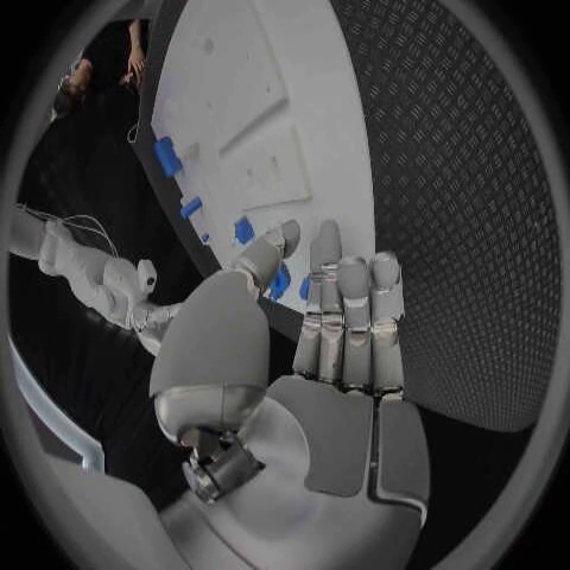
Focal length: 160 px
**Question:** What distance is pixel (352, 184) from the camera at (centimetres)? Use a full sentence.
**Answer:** The camera is separated from pixel (352, 184) by 10.4 centimetres.

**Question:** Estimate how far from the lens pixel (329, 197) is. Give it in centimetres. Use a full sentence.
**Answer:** Looking through the camera, pixel (329, 197) is about 12.1 centimetres away.

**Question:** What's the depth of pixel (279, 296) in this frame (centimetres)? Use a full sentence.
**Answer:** The z-distance from the camera to pixel (279, 296) is 25.0 centimetres.

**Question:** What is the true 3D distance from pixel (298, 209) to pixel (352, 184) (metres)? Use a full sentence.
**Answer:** A string stretched from pixel (298, 209) to pixel (352, 184) would measure 0.057 metres.

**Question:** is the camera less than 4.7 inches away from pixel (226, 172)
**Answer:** No

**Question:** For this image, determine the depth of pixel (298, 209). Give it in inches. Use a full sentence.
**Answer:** Relative to the camera, pixel (298, 209) sits at a depth of 5.8 inches.

